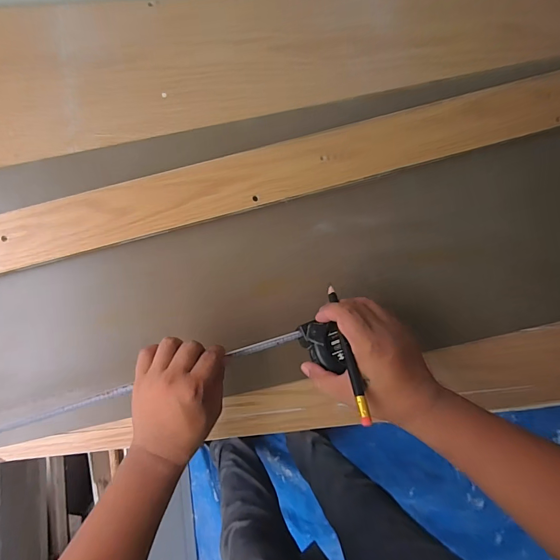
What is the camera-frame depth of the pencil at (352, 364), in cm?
36.5
